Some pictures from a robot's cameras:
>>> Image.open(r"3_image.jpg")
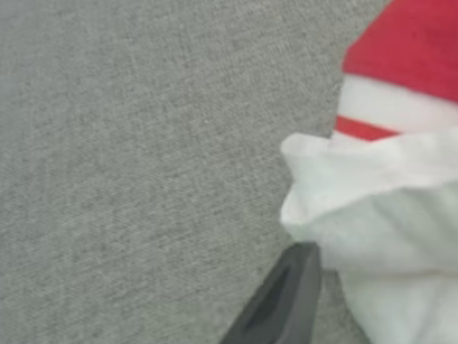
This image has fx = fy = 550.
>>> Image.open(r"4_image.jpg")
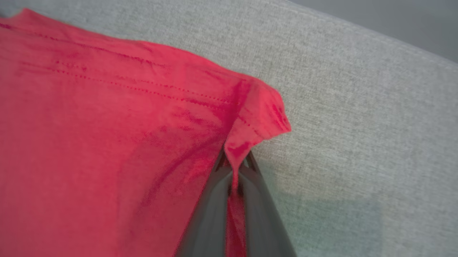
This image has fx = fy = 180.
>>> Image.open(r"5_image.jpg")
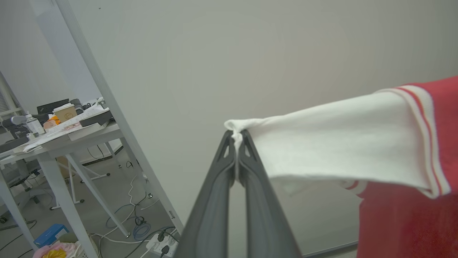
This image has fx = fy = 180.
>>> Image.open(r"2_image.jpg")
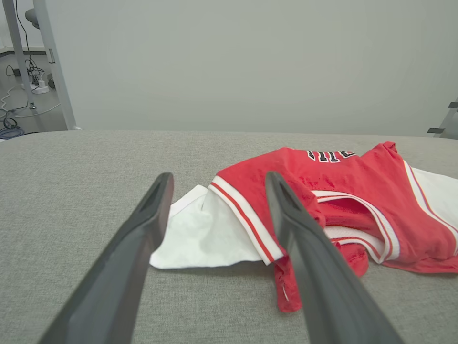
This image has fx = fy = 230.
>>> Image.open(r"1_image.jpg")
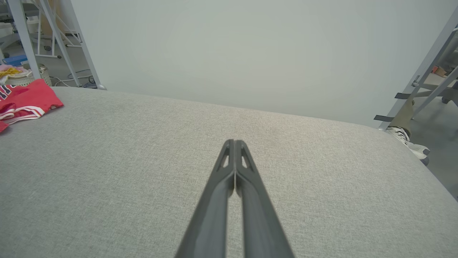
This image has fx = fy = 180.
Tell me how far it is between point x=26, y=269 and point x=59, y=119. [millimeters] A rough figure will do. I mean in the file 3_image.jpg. 53 mm
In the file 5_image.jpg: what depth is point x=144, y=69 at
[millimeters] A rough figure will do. 368 mm
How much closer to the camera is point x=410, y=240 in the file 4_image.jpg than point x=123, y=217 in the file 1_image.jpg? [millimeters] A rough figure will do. 129 mm
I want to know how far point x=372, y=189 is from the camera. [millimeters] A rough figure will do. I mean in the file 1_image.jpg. 274 mm
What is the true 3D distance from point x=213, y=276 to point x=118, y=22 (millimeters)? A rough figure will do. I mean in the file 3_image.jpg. 118 mm
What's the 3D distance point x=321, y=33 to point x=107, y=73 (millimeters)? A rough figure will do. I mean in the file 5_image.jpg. 460 mm
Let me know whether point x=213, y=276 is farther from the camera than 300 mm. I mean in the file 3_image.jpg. no
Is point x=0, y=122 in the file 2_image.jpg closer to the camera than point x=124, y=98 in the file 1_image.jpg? no
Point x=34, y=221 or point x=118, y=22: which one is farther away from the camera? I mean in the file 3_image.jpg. point x=118, y=22
